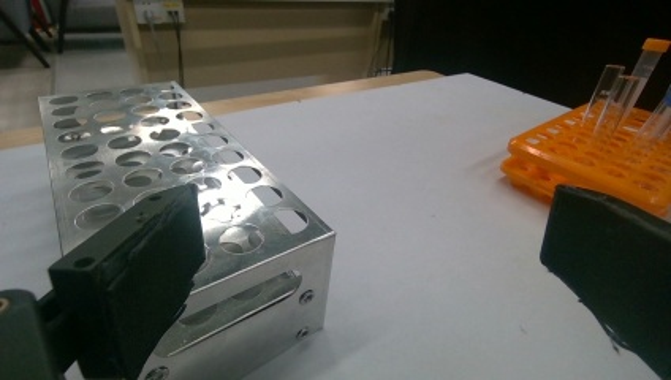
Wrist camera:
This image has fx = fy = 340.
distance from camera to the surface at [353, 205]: 30.1 centimeters.
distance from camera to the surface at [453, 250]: 26.3 centimeters.
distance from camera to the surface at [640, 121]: 39.5 centimeters.
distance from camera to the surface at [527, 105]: 55.7 centimeters.
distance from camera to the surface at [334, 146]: 39.1 centimeters.
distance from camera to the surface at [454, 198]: 32.1 centimeters.
